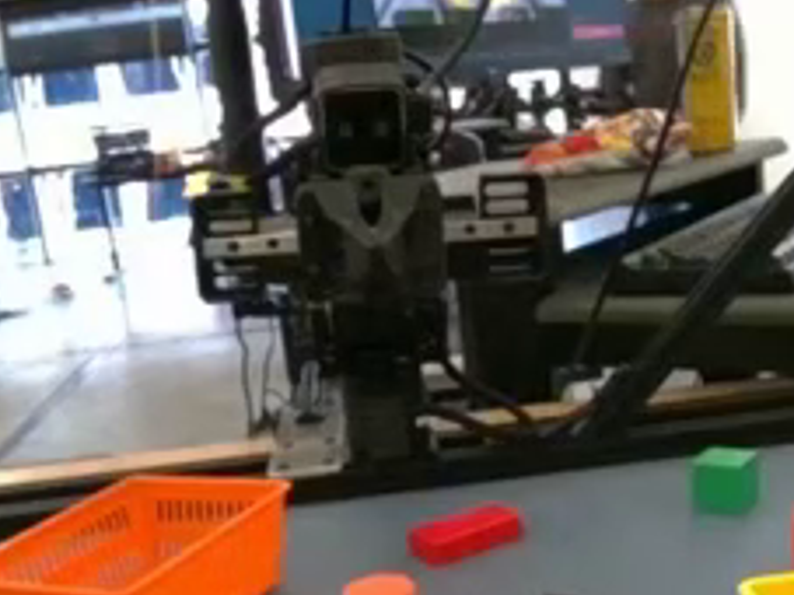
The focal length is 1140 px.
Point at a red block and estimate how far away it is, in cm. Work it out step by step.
Position in the image: (463, 533)
Endpoints: (415, 551), (518, 517)
Span in pixels = sqrt((518 - 415)**2 + (551 - 517)**2) = 108 px
Real span ~ 6.4 cm
Distance from the camera = focal length * real span / span in pixels = 1140 * 6.4 / 108 = 67.6 cm
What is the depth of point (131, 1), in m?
4.576
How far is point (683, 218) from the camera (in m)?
1.167
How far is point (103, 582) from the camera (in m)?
0.628
